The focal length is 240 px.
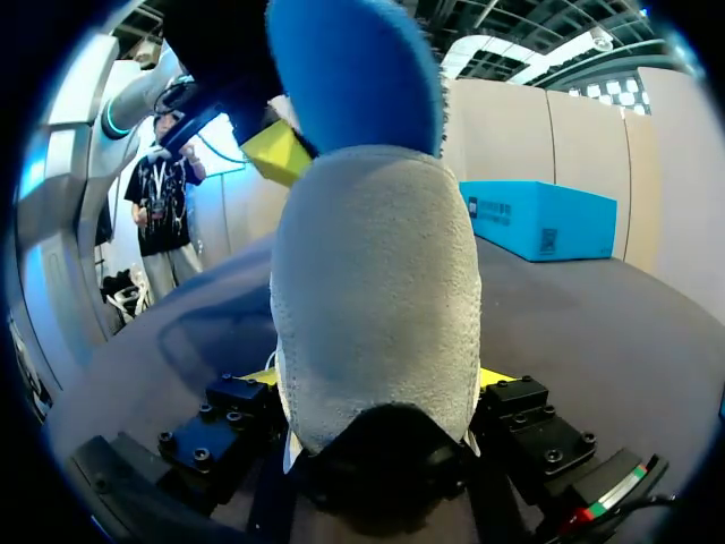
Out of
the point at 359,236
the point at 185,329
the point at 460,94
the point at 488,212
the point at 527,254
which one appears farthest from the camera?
the point at 460,94

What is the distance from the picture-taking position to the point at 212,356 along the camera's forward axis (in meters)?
0.16

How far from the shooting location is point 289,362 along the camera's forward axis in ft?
0.20

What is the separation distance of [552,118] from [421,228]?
88.05 inches

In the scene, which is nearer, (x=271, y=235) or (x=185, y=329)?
(x=185, y=329)

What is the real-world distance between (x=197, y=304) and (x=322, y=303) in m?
0.32

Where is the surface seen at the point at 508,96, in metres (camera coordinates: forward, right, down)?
(1.276, 1.037, -1.456)

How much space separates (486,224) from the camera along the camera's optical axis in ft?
1.67

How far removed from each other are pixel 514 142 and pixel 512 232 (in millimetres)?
1630

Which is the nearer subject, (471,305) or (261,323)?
(471,305)

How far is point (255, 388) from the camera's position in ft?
0.24

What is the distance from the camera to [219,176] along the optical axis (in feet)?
4.84

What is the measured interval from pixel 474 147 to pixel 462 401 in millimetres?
1947

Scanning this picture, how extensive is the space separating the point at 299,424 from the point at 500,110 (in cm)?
212.2

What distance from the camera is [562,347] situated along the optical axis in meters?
0.15

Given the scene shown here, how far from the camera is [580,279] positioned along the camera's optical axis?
0.893ft

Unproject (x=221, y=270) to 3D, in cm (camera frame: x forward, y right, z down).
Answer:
(40.0, -31.2, -1.7)

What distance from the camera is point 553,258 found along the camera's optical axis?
1.157ft

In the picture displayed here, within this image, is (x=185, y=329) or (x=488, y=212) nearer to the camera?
(x=185, y=329)

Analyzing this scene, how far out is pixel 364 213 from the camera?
5.5 centimetres

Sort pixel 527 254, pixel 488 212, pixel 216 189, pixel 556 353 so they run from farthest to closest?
pixel 216 189
pixel 488 212
pixel 527 254
pixel 556 353

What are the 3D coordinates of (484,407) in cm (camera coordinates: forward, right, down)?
(7.3, 3.9, 4.8)

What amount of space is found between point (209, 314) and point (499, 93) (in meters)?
2.19
